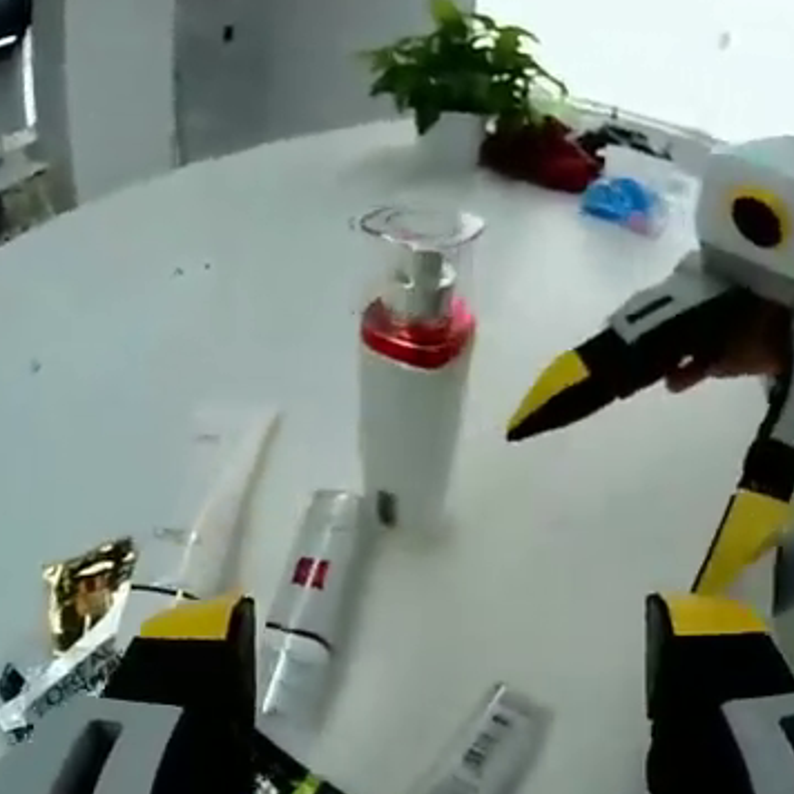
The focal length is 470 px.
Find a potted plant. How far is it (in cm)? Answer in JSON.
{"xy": [467, 74], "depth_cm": 69.5}
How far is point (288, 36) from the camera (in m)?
2.035
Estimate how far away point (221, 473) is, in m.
0.245
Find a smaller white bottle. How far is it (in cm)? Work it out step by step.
Position in the image: (418, 320)
Edges: (359, 369), (466, 371)
Span in pixels = √((466 - 359)² + (371 - 369)²) = 107 px
True span ≈ 4.1 cm
Distance = focal length × true span / span in pixels = 470 × 4.1 / 107 = 18.0 cm
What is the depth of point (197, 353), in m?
0.355
